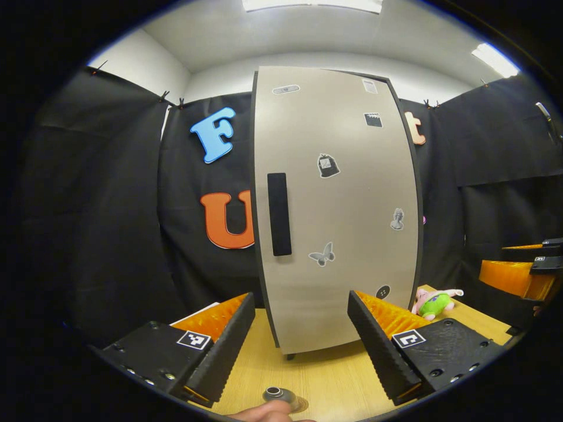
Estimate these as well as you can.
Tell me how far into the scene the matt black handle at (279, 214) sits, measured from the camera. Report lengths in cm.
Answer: Roughly 32.3 centimetres from the viewpoint.
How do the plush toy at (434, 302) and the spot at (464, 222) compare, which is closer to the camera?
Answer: Should be the plush toy at (434, 302).
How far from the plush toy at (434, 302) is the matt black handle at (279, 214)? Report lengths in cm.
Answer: Around 62.5 centimetres.
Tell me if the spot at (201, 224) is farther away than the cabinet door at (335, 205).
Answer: yes
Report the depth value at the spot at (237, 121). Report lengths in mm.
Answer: Somewhere near 868 millimetres.
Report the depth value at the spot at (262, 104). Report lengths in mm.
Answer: Estimated at 315 millimetres.
